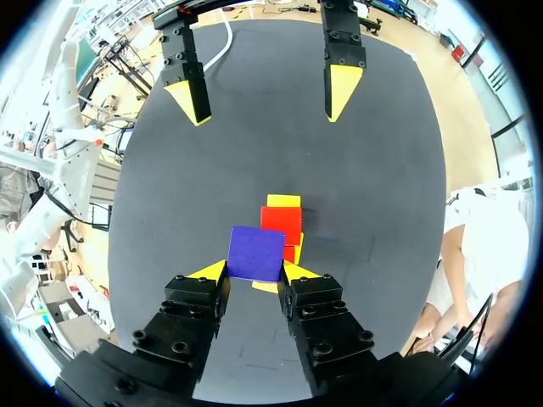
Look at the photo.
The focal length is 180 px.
Please report the distance between the lens and the surface at column 147, row 246.
A. 7.7 centimetres
B. 27.1 centimetres
C. 14.5 centimetres
B. 27.1 centimetres
How far into the scene is the surface at column 165, row 199, counting from the camera?
A. 18.7 centimetres
B. 27.6 centimetres
B. 27.6 centimetres
What's the range from the camera to the surface at column 352, row 171?
A. 42.7 centimetres
B. 24.2 centimetres
C. 13.7 centimetres
D. 75.4 centimetres
B. 24.2 centimetres
Not the pixel distance, the real one: how far is the surface at column 176, row 136 from the surface at column 147, row 246?
A. 10.6 centimetres
B. 20.8 centimetres
B. 20.8 centimetres
How far is the surface at column 275, row 222 from where the picture was taken?
A. 13.2 centimetres
B. 28.7 centimetres
C. 6.0 centimetres
A. 13.2 centimetres
